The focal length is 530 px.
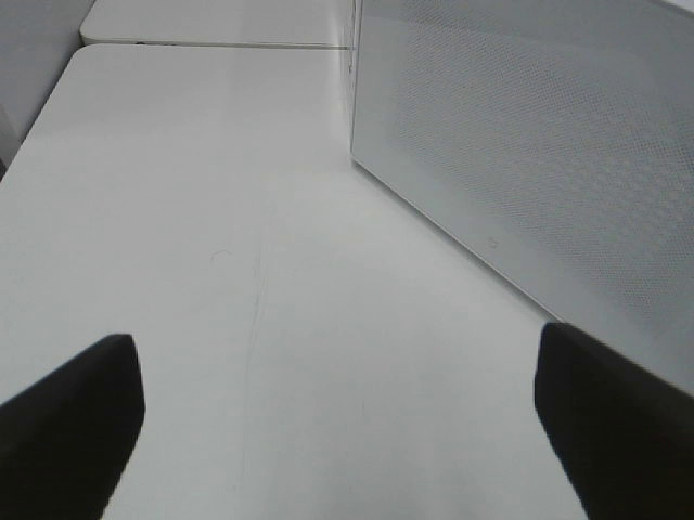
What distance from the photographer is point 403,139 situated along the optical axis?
0.46 m

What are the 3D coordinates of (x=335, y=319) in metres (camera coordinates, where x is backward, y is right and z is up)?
(-0.421, -0.007, -0.065)

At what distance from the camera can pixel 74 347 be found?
398mm

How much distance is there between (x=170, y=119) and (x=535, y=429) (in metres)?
0.46

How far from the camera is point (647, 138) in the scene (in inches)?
11.55

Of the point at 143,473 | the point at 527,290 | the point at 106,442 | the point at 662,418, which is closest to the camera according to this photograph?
the point at 662,418

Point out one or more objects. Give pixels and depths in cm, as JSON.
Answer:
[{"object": "microwave door", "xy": [541, 152], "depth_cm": 35.4}]

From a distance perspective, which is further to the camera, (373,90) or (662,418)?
(373,90)

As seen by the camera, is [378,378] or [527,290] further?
[527,290]

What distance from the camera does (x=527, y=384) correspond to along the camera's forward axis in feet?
1.27

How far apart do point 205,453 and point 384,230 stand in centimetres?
23.6

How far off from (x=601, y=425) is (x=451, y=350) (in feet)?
1.03

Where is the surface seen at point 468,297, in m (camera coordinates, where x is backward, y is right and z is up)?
(-0.438, 0.101, -0.050)

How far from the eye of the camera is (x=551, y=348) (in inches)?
4.48

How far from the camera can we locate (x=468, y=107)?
1.262ft

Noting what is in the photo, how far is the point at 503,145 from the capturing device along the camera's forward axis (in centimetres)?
37.6

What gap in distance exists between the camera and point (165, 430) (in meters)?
0.36

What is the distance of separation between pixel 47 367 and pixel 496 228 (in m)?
0.35
